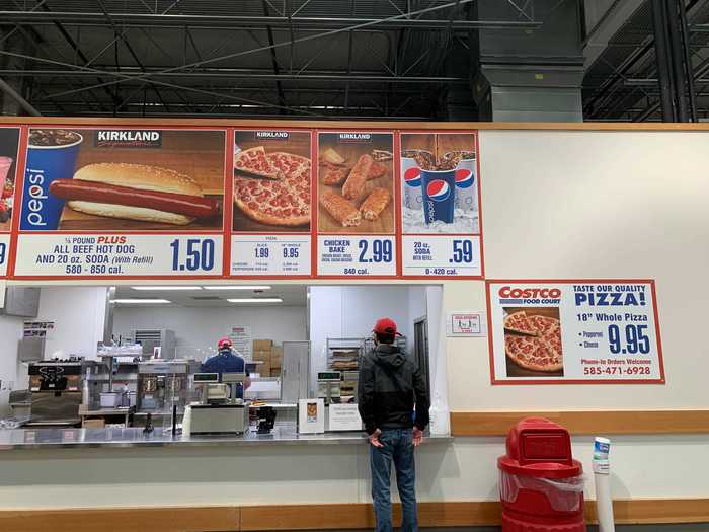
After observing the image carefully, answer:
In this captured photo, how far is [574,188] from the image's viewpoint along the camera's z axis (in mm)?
4691

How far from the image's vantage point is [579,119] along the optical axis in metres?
6.84

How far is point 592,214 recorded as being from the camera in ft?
15.3

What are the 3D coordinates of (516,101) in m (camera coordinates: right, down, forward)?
(2.09, -2.12, 6.81)

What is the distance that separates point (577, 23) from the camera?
272 inches

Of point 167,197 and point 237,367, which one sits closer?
point 167,197

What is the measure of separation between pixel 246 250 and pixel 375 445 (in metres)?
1.88

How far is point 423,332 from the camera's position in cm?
718

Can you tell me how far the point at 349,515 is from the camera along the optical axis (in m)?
4.16

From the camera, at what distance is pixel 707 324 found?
14.9ft

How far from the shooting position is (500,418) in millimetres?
4305

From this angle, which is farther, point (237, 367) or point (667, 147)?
point (237, 367)

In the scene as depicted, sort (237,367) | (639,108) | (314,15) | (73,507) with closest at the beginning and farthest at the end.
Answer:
(73,507) < (237,367) < (314,15) < (639,108)

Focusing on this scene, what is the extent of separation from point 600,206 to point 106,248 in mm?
4266

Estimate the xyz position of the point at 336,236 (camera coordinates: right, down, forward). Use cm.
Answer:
(-15, -25, 451)

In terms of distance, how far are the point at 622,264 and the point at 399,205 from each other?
6.61 ft

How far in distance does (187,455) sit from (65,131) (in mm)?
2939

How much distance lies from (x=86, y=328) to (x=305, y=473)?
213 inches

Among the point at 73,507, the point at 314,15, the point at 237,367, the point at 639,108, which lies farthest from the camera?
the point at 639,108

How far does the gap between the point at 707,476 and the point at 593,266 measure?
1948mm

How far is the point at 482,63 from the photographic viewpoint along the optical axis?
22.5 ft

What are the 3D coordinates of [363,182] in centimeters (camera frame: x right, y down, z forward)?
(8, -72, 460)

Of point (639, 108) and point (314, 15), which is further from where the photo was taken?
point (639, 108)
